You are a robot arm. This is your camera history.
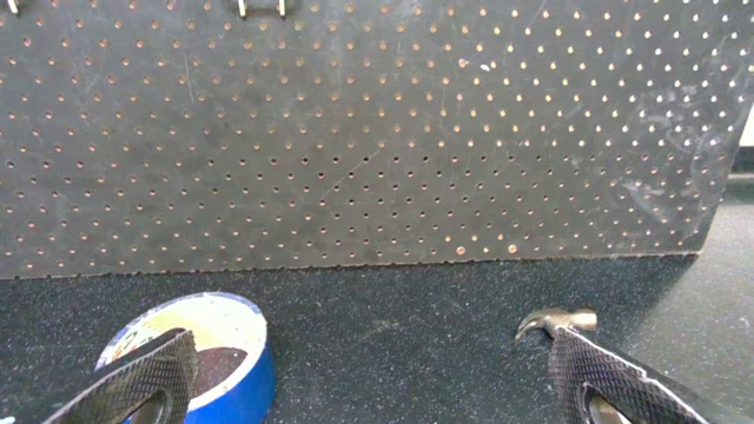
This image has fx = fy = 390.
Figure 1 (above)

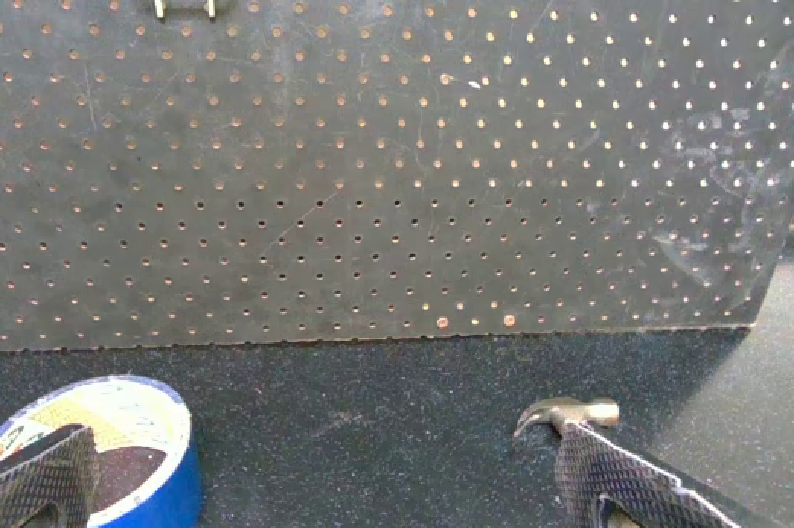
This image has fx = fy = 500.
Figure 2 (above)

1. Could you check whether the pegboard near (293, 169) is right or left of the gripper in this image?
Left.
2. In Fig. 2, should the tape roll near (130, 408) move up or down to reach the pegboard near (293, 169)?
Up.
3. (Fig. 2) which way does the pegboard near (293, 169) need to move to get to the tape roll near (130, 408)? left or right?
Left.
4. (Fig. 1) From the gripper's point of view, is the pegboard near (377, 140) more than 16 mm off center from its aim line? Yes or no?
Yes.
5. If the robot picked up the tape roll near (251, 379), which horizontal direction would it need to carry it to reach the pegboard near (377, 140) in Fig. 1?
Right.
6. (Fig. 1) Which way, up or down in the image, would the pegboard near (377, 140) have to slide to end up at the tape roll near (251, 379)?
Down.
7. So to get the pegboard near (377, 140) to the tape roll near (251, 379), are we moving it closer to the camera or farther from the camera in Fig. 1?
Closer.
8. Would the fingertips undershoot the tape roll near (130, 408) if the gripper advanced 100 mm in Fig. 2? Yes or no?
Yes.
